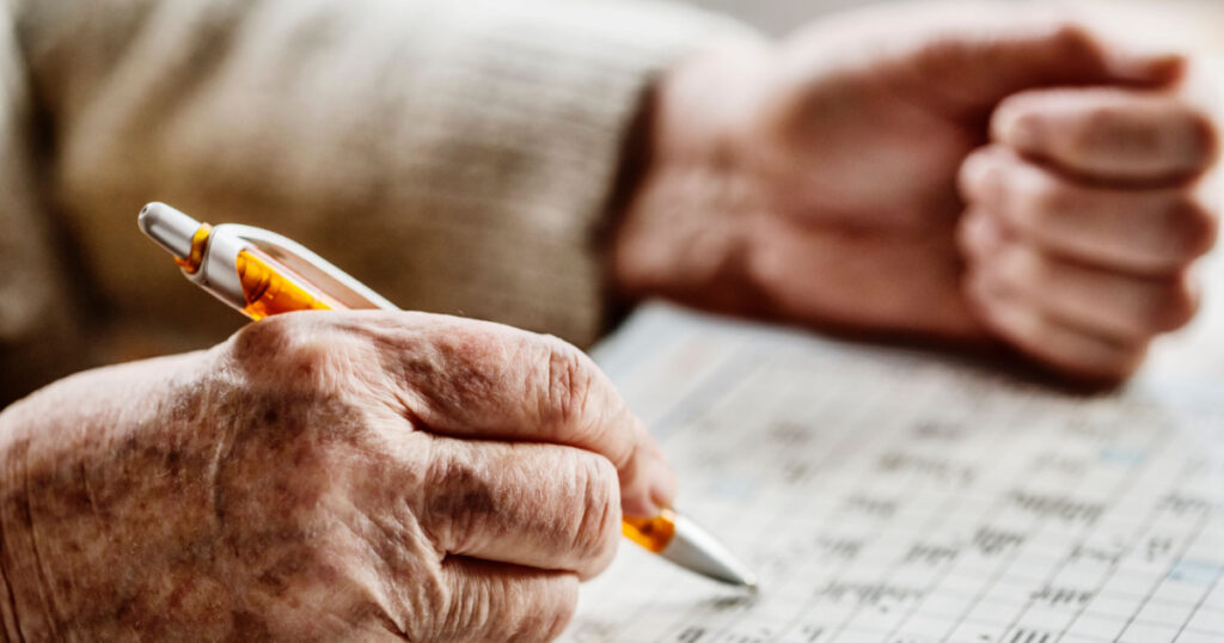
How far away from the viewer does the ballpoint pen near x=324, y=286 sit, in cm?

33.4

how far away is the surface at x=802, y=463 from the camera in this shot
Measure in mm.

435

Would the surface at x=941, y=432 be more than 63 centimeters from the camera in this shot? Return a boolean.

False

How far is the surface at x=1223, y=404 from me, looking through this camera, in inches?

17.8

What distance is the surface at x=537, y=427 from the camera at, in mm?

316

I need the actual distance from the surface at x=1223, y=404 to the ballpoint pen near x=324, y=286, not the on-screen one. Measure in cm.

24.4

